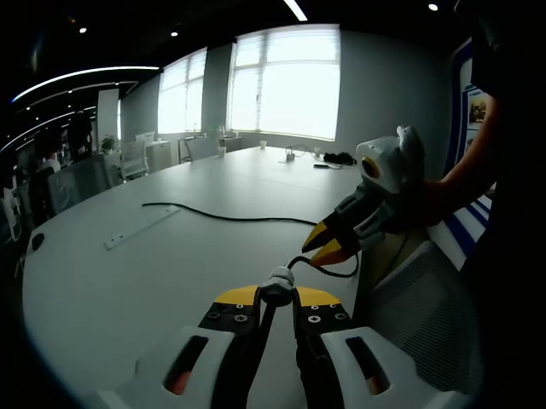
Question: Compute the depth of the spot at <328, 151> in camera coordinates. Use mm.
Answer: Its depth is about 2339 mm.

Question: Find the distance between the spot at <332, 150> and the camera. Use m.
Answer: I'd estimate 2.313 m.

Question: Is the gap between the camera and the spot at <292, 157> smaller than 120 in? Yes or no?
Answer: yes

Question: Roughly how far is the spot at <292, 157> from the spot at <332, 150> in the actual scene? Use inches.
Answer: The distance is about 43.0 in.

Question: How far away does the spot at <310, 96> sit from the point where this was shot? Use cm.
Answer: It's about 219.6 cm away.

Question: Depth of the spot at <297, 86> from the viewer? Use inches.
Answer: 87.3 in, roughly.

